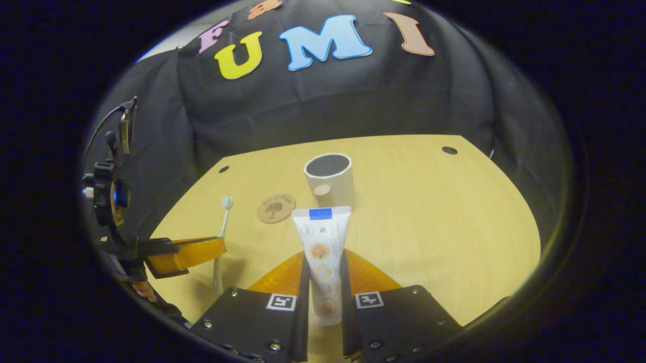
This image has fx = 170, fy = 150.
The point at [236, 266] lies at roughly 20.9 centimeters from the camera.
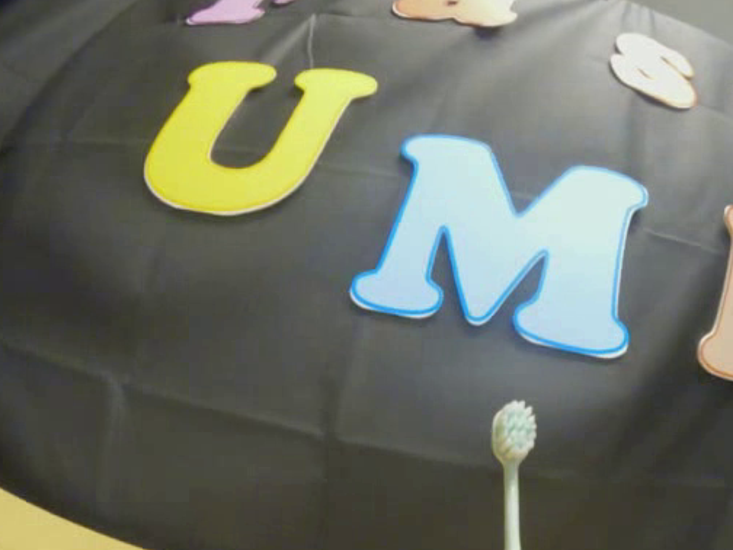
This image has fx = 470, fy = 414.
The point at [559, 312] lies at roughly 62.2 centimeters from the camera.
